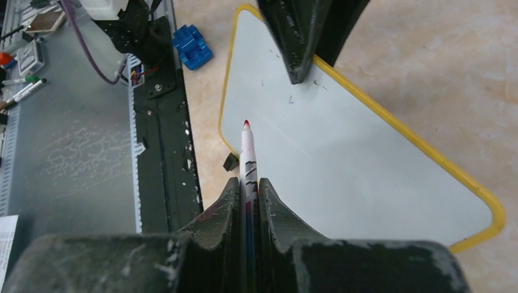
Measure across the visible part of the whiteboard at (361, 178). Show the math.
True size ≈ 28.5 cm
Edges: (227, 73), (445, 245)
Size in the image = √((445 − 227)² + (245 − 73)²) = 278 px
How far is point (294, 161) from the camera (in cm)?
29.3
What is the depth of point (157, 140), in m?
0.495
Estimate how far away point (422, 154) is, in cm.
18.3
